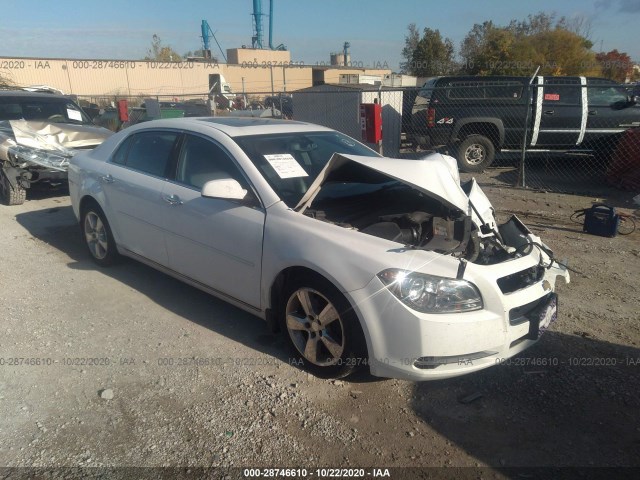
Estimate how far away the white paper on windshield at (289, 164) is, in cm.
390.6
